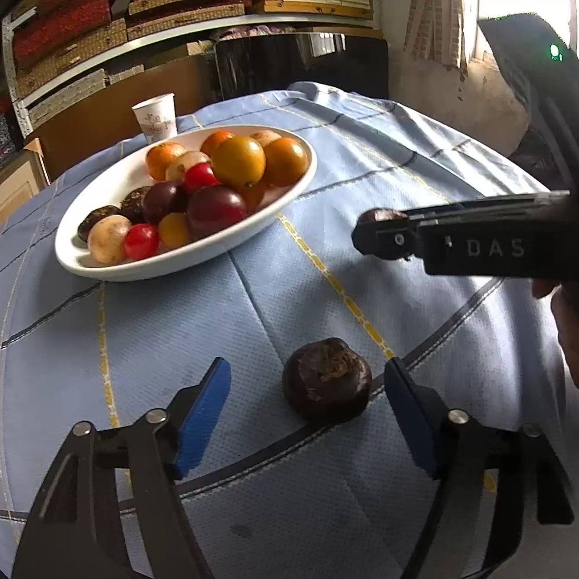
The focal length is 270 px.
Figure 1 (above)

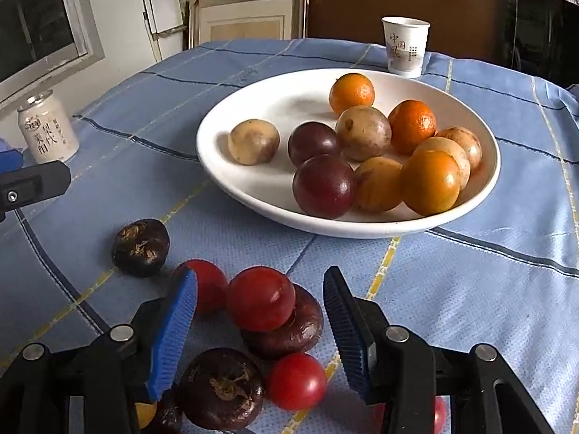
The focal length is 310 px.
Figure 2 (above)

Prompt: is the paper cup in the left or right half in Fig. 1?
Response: left

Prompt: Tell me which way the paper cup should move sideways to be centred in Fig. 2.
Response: left

